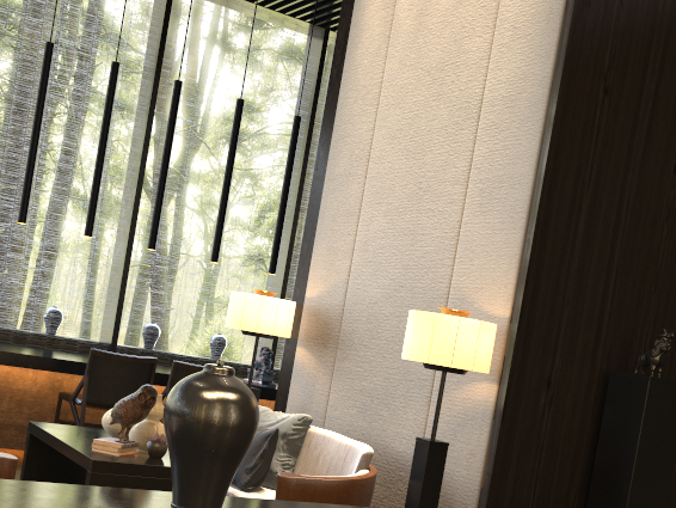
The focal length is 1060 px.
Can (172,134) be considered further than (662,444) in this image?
Yes

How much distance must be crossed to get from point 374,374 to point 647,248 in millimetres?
1502

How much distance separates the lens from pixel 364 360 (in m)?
5.49

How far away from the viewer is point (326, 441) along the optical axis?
5133mm

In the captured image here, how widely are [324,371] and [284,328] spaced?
33 centimetres

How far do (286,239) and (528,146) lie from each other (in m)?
5.43

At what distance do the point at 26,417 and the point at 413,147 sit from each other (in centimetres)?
371

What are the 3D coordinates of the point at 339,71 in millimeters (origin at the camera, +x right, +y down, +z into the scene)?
(14, -1053, 6347)

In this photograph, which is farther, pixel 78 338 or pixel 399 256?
pixel 78 338

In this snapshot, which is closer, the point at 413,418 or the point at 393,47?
the point at 413,418

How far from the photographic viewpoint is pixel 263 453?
5049 mm

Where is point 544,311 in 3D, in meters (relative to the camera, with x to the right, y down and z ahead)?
(0.88, 0.24, 4.51)

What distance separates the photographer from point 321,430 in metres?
5.23

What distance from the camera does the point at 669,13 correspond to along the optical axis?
4.82 m

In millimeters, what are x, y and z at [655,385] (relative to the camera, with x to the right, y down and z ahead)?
(1355, 557, 4441)

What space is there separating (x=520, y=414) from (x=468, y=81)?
166 cm

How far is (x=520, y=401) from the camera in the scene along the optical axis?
4452 millimetres

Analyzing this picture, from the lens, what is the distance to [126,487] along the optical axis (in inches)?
164

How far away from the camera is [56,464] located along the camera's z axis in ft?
16.5

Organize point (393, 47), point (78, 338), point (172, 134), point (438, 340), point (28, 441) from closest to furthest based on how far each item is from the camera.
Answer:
point (438, 340), point (28, 441), point (393, 47), point (172, 134), point (78, 338)

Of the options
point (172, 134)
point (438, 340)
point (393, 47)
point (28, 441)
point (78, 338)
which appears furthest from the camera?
point (78, 338)

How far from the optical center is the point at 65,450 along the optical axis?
4.44 metres

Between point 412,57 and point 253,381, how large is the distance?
3346 mm
